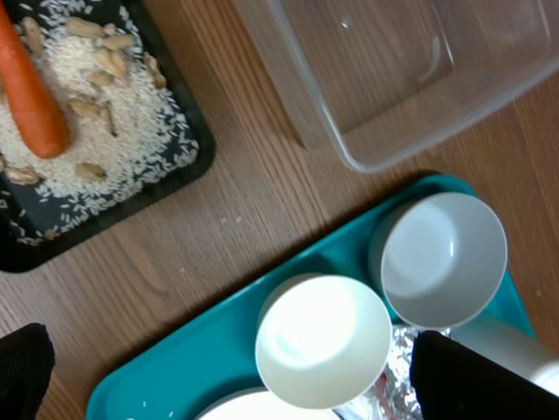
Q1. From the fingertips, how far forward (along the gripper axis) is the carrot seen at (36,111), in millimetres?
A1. 196 mm

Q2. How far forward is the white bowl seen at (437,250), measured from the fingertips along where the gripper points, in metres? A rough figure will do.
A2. 0.24 m

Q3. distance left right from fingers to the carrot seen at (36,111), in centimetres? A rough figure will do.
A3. Left by 14 cm

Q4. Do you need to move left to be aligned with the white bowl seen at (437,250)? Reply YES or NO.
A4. NO

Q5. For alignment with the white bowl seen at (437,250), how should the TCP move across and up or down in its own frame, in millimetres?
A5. Right by 197 mm / down by 121 mm

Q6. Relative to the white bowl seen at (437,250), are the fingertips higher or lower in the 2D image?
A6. Lower

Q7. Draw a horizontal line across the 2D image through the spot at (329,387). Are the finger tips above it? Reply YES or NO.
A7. YES

